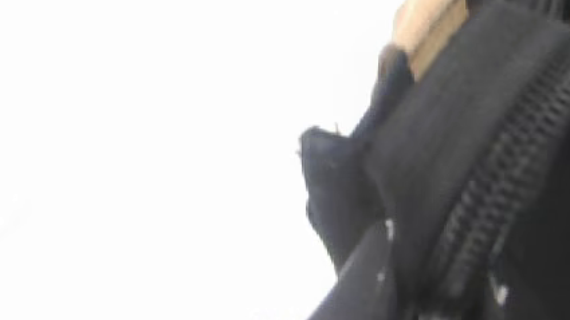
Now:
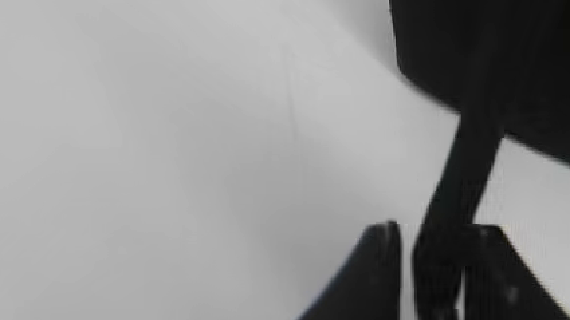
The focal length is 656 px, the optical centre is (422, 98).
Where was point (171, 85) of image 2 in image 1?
out of view
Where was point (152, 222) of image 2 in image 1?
out of view
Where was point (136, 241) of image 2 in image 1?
out of view
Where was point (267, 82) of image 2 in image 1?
out of view
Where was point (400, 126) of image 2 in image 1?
out of view
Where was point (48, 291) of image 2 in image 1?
out of view
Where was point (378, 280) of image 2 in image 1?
on the gripper
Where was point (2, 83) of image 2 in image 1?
out of view
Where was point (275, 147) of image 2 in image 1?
out of view
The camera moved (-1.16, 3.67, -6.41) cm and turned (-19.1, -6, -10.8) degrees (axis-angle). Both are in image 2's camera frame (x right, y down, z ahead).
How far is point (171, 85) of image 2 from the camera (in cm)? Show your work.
Same point in image 1: out of view, so can't triangulate
Depth: about 34.4 cm
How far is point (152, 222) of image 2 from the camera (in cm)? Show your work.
Same point in image 1: out of view, so can't triangulate
Depth: about 31.8 cm
